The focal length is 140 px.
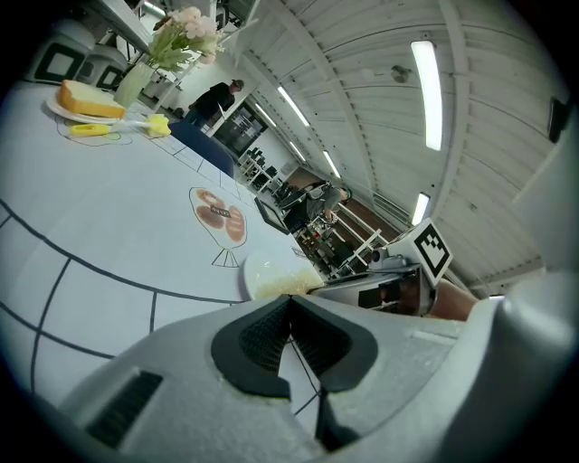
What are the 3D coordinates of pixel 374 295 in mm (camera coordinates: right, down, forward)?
(86, 69, 118)

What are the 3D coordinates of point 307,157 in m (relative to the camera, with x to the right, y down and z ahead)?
(0.640, -2.570, 4.640)

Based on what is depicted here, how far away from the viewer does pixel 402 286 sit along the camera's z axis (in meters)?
0.126

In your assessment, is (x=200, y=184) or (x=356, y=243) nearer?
(x=200, y=184)

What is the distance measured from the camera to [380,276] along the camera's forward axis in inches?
5.29

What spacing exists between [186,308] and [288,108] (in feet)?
15.861

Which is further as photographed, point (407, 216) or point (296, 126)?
point (296, 126)

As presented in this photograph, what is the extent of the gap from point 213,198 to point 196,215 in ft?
0.297

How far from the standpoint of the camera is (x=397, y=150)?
6.378 feet

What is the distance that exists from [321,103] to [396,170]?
2.229 metres

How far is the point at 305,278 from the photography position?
0.154m

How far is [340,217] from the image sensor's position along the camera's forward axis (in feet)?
14.013

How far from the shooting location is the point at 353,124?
219.8cm

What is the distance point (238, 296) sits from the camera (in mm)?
136

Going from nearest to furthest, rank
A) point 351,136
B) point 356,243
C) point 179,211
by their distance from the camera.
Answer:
point 179,211, point 351,136, point 356,243

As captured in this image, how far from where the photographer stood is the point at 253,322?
0.207 ft

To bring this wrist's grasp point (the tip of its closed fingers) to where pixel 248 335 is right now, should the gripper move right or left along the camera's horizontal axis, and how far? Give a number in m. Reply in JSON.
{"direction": "left", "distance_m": 0.029}

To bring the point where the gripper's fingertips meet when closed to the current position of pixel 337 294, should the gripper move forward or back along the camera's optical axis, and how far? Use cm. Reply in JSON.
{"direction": "forward", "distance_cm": 2.0}

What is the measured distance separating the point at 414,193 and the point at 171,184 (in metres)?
3.682

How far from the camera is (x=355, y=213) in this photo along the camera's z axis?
414.5 centimetres

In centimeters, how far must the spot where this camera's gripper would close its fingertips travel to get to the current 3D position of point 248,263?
9.6

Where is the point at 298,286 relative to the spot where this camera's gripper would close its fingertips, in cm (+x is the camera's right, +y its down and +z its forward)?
(0.3, 1.2, 3.7)

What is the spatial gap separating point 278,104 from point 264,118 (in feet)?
2.378

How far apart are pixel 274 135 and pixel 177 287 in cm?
529.3

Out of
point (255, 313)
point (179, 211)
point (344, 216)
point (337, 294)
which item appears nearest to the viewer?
point (255, 313)

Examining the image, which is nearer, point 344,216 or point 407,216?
point 407,216

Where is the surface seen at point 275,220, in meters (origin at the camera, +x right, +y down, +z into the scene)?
(-0.049, -0.027, 0.466)
